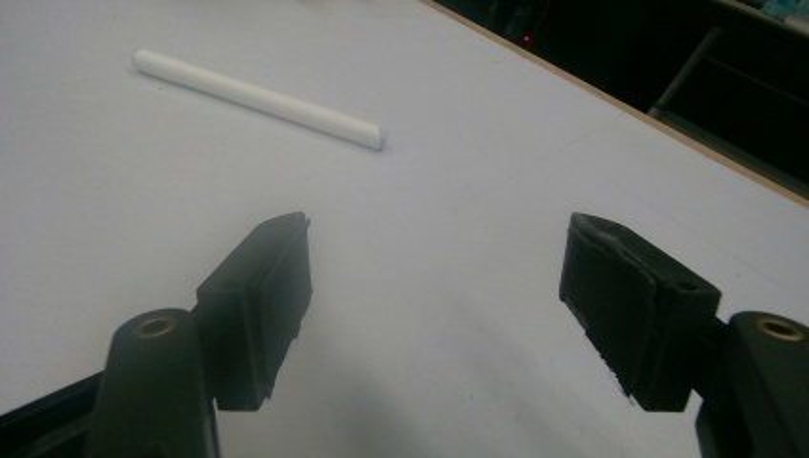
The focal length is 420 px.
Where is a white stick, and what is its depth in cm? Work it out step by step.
Pixel: (159, 65)
Edges: (133, 57), (383, 139)
Size in pixels = √((383 - 133)² + (139 - 57)²) = 263 px
Real size ≈ 14.5 cm
Distance from the camera = focal length × real size / size in pixels = 420 × 14.5 / 263 = 23.2 cm
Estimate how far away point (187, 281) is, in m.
0.143
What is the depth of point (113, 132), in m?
0.189
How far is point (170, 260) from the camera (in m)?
0.147
